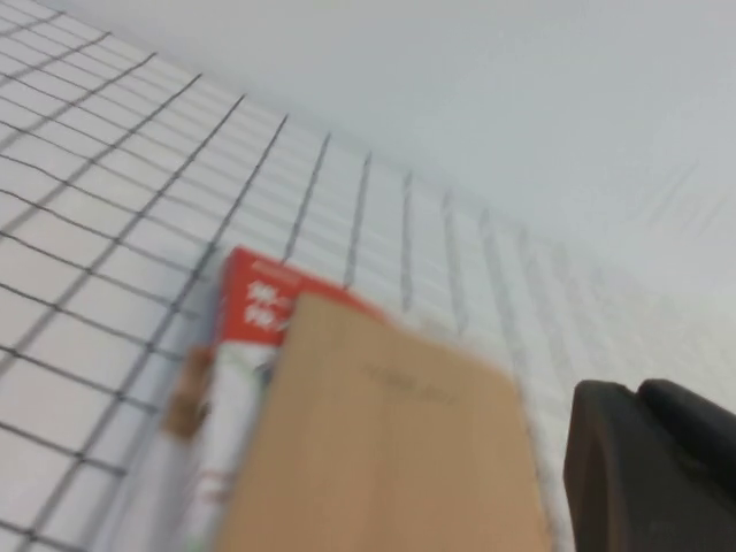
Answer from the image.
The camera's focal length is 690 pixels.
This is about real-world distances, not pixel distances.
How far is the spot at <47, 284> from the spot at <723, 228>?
~70.6 cm.
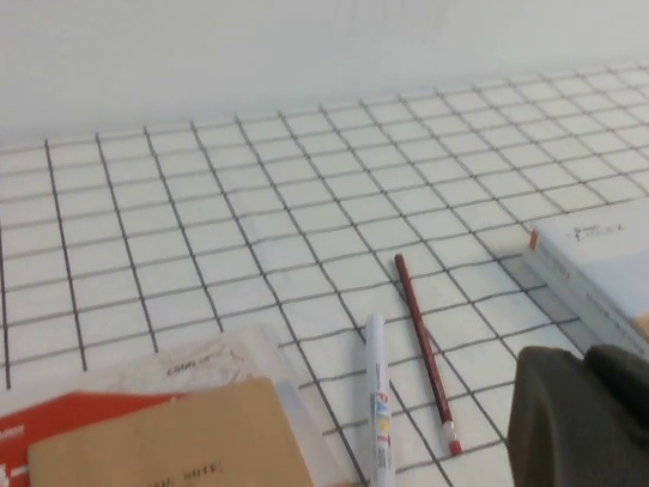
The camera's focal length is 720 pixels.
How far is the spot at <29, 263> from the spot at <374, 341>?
~27.7 cm.
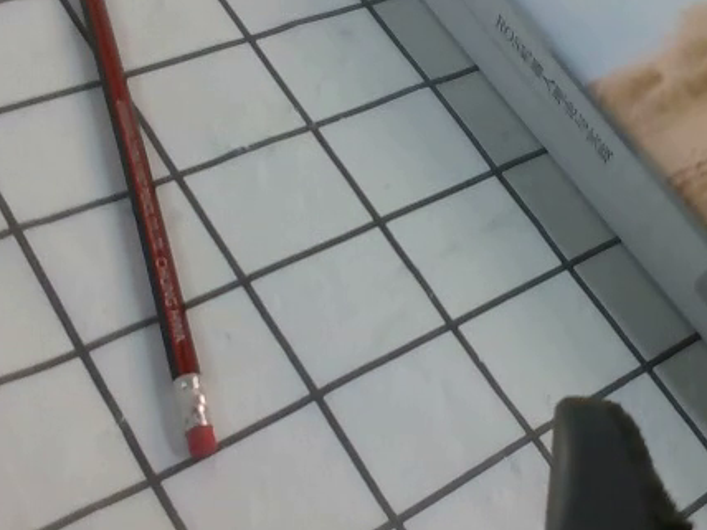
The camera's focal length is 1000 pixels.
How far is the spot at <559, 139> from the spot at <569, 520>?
~25.8 cm.
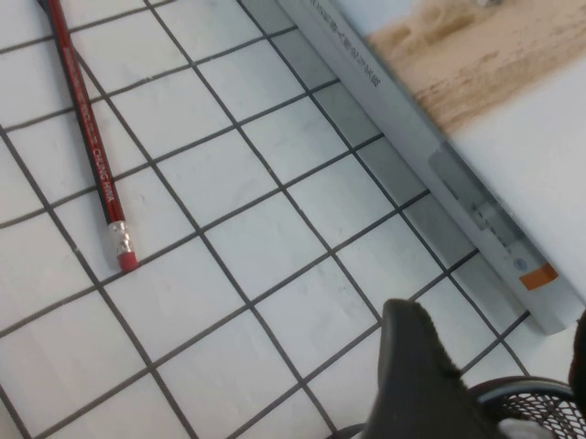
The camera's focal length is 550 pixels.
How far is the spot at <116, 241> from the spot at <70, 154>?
~4.7 cm.
